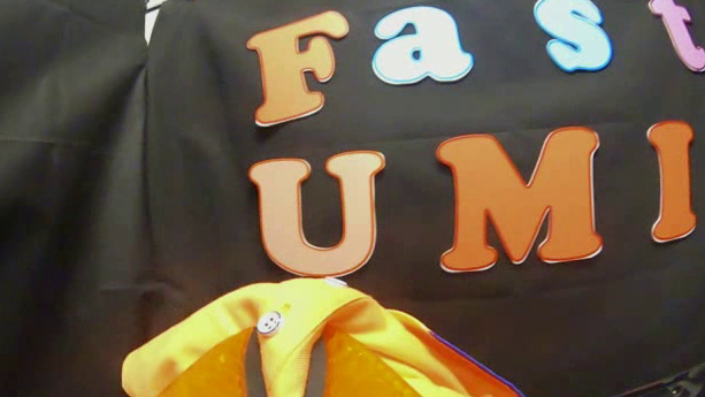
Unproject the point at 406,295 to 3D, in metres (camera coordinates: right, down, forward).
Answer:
(0.128, 0.250, 0.827)

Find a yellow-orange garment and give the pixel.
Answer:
[332,321]

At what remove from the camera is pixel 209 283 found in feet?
3.181

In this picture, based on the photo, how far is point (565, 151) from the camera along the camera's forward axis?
0.752 m

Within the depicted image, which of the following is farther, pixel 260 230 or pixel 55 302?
pixel 260 230

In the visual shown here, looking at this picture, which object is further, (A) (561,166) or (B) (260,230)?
(B) (260,230)

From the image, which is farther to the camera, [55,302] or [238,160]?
[238,160]

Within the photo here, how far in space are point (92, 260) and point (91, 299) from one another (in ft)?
0.373

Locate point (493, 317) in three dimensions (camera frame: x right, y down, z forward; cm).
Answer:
(32.2, 29.9, 76.0)

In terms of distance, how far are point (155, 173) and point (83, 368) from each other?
2.190 feet

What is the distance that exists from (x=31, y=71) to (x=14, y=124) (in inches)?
6.04

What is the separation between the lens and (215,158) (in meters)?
0.987

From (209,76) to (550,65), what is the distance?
96.5 cm

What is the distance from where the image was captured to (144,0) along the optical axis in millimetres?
1008

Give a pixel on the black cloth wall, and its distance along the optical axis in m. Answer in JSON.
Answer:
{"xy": [22, 184], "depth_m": 0.539}

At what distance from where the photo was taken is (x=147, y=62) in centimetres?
103.4

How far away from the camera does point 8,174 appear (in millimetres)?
502

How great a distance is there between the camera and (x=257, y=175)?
3.176 ft

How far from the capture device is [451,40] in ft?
2.813
